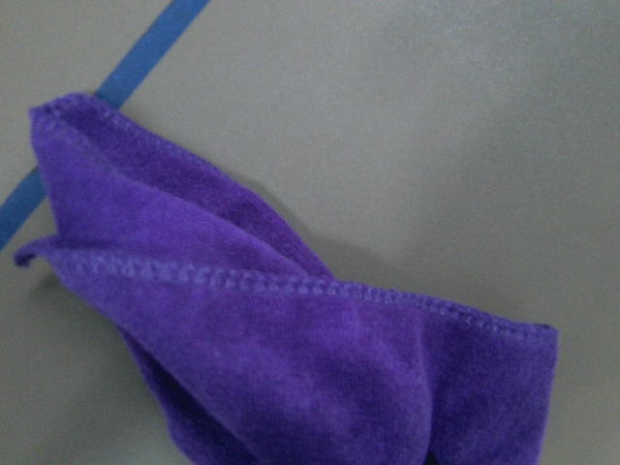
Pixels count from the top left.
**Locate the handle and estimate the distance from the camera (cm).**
not found

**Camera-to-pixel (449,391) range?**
~14.6 centimeters

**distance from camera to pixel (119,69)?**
~15.0 centimeters

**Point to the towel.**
(290,368)

